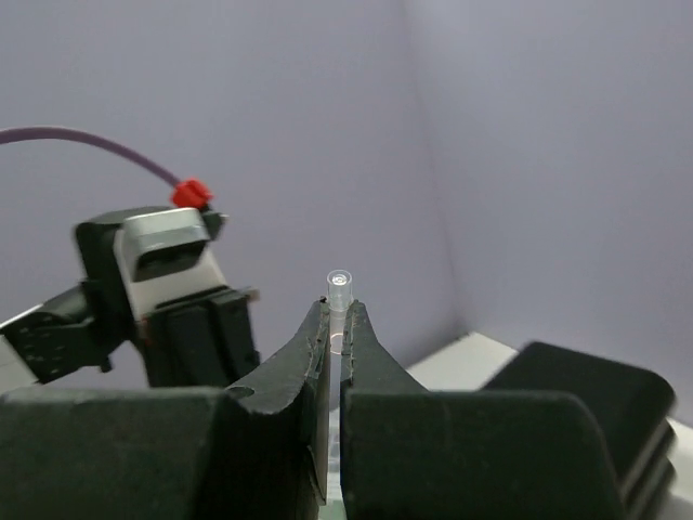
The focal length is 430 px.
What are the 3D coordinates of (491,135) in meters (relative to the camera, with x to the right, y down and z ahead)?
(0.249, -0.224, 0.783)

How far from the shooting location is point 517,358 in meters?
0.597

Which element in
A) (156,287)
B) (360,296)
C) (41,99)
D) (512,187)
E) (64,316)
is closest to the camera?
(156,287)

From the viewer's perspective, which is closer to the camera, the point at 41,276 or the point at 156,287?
the point at 156,287

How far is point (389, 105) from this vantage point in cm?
87.9

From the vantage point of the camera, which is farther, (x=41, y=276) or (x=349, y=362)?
(x=41, y=276)

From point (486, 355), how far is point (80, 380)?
2.512 ft

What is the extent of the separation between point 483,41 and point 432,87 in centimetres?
15.7

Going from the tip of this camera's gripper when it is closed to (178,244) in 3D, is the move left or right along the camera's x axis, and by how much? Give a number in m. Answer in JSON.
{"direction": "left", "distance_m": 0.094}

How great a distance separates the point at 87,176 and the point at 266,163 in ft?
0.932

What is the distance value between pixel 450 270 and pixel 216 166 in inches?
23.09

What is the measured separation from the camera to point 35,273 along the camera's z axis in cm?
63.9

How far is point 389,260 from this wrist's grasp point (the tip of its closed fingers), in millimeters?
792

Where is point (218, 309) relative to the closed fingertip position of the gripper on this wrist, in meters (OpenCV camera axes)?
(-0.080, 0.014, 0.116)

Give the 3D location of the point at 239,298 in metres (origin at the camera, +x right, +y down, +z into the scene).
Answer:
(-0.075, 0.026, 0.276)

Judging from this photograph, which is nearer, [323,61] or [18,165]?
[18,165]

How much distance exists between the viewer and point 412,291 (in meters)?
0.980

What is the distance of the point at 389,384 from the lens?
79mm

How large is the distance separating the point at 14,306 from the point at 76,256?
0.359ft

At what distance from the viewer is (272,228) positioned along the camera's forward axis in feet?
2.609

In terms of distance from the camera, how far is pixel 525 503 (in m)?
0.029

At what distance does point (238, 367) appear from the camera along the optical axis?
0.270m

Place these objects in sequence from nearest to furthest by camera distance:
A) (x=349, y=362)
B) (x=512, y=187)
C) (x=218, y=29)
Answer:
(x=349, y=362) < (x=218, y=29) < (x=512, y=187)

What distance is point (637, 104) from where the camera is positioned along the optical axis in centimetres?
55.5

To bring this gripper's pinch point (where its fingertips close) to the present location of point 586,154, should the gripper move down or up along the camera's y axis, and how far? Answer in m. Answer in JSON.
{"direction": "up", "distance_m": 0.174}

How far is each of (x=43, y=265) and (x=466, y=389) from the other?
760 mm

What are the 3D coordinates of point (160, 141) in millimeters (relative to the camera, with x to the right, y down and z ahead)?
(-314, -188, 683)
